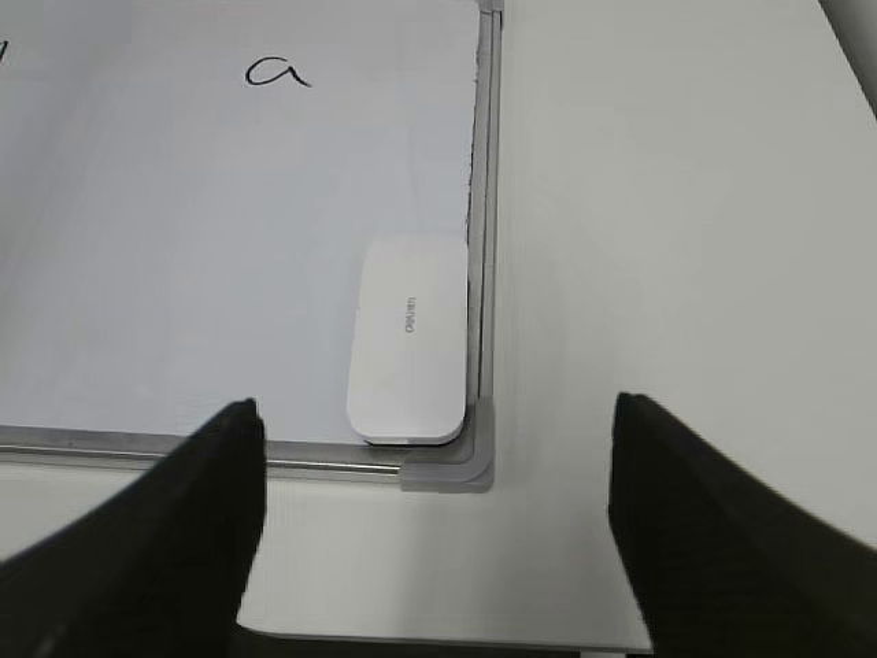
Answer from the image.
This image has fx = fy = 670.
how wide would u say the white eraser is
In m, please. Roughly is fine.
Maybe 0.06 m.
